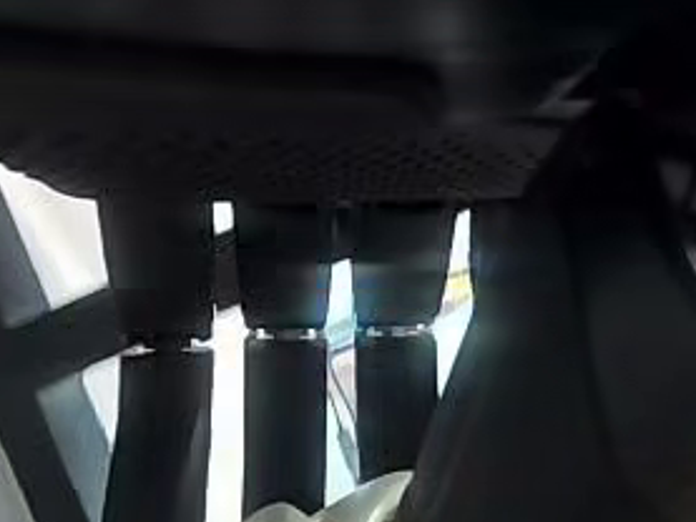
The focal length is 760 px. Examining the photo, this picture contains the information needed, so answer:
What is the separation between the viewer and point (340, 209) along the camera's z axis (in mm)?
138

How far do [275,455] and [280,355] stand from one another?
0.068ft

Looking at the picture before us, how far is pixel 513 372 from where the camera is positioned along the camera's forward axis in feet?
0.201

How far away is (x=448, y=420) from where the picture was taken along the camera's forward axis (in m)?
0.070

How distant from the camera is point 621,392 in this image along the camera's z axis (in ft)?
0.175

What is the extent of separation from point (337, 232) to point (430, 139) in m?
0.073

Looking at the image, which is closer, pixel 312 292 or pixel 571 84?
pixel 571 84

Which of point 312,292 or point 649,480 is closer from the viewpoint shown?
point 649,480

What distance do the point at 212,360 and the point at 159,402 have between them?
1.4cm

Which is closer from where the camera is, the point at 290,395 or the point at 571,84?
the point at 571,84

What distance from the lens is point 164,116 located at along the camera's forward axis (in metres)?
0.066

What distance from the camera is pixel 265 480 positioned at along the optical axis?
0.158m

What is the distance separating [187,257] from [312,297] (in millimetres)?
28

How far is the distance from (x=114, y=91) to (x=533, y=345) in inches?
1.55

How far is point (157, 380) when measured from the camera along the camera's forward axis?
0.147 metres

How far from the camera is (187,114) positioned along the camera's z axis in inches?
2.58

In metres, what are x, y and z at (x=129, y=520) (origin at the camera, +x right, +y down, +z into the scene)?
(-0.042, 0.050, 0.145)

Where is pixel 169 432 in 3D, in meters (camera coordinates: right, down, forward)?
(-0.034, 0.033, 0.147)

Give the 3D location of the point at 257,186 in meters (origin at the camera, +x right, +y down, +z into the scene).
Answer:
(-0.010, -0.008, 0.086)

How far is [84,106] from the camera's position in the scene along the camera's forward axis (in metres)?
0.064
